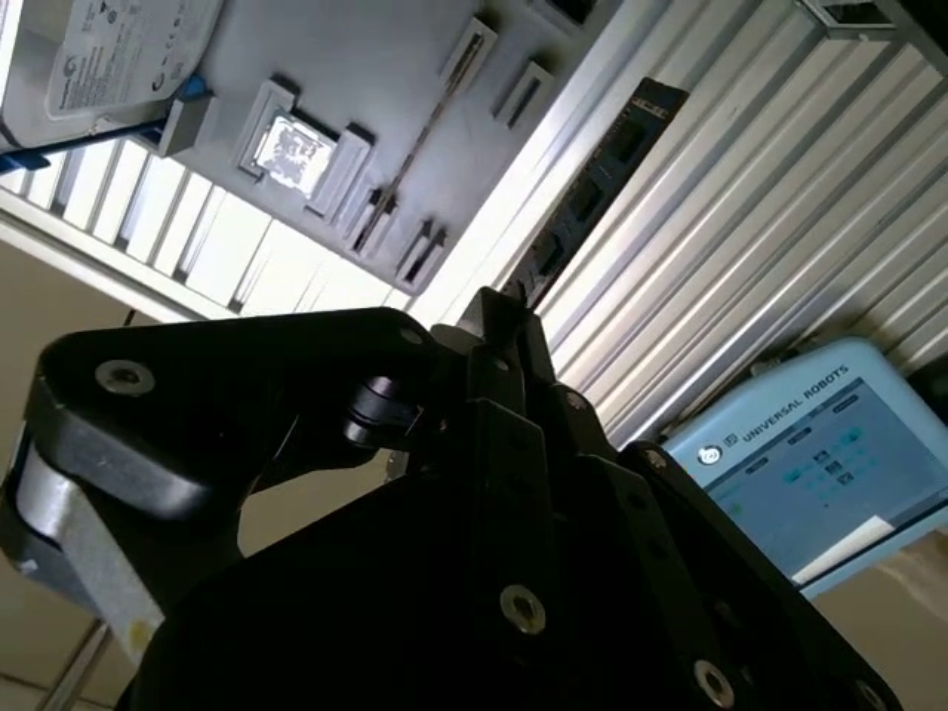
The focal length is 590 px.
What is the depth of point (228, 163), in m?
0.340
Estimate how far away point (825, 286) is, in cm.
38.7
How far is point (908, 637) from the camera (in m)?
0.724
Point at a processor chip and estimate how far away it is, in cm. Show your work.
Position in the image: (294, 151)
Edge pixels: (263, 139), (324, 169)
Apparent size = √((324 - 263)² + (169 - 139)²) = 68 px
Real size ≈ 3.7 cm
Depth = focal length · real size / apparent size = 590 · 3.7 / 68 = 32.1 cm
